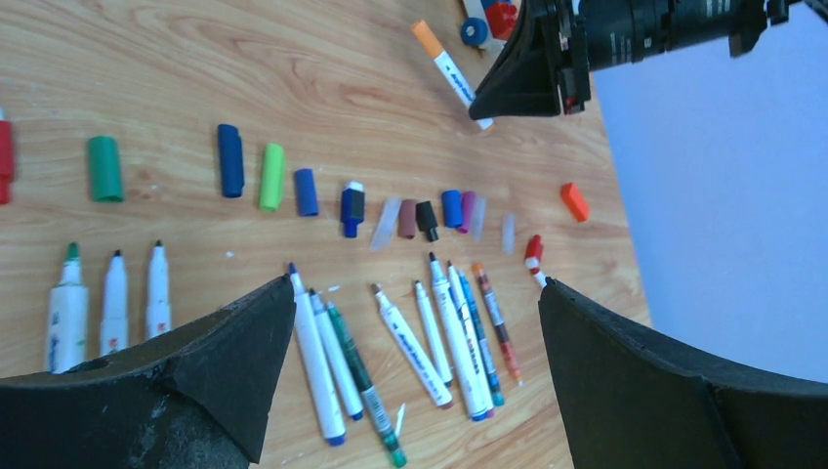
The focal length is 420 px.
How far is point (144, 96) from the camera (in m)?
0.224
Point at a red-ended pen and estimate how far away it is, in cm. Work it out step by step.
Location: (487, 292)
Edges: (476, 263), (520, 385)
Apparent size = sqrt((520 - 476)**2 + (385 - 263)**2) = 130 px
Real size ~ 12.2 cm
Depth = focal length * real size / apparent size = 420 * 12.2 / 130 = 39.4 cm
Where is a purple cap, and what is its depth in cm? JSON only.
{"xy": [467, 202], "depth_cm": 38.8}
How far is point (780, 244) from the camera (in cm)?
60.7
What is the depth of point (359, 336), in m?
0.286
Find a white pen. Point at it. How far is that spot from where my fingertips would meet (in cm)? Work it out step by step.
Where the fingertips would meet: at (417, 288), depth ~ 14.9 cm
White pen: at (424, 303), depth ~ 32.6 cm
Ahead = object depth - fingertip depth = 32.6 - 14.9 = 17.7 cm
Right of the fingertips ~ 0.3 cm
Down from the fingertips ~ 3.2 cm
Total distance = sqrt(ahead**2 + right**2 + down**2) = sqrt(17.7**2 + 0.3**2 + 3.2**2) = 18.0 cm
